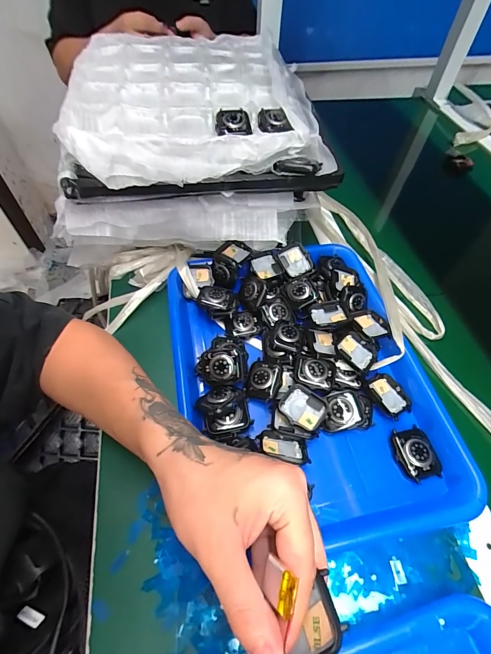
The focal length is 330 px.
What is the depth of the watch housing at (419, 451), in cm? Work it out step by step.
Endpoints: (394, 430), (419, 481)
Physical span ≈ 5.3 cm
Span in pixels = √((419 - 394)² + (481 - 430)²) = 57 px
Distance from the camera = focal length · physical span / span in pixels = 330 · 5.3 / 57 = 30.7 cm
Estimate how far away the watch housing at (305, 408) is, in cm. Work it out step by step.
Endpoints: (283, 395), (322, 422)
Physical span ≈ 4.7 cm
Span in pixels = √((322 - 283)² + (422 - 395)²) = 47 px
Distance from the camera = focal length · physical span / span in pixels = 330 · 4.7 / 47 = 33.0 cm
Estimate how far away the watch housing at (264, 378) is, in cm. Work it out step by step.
Endpoints: (268, 362), (260, 400)
Physical span ≈ 4.1 cm
Span in pixels = √((268 - 260)² + (400 - 362)²) = 39 px
Distance from the camera = focal length · physical span / span in pixels = 330 · 4.1 / 39 = 34.7 cm
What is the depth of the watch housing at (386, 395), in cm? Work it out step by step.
Endpoints: (375, 376), (400, 414)
Physical span ≈ 4.8 cm
Span in pixels = √((400 - 375)² + (414 - 376)²) = 45 px
Distance from the camera = focal length · physical span / span in pixels = 330 · 4.8 / 45 = 35.2 cm
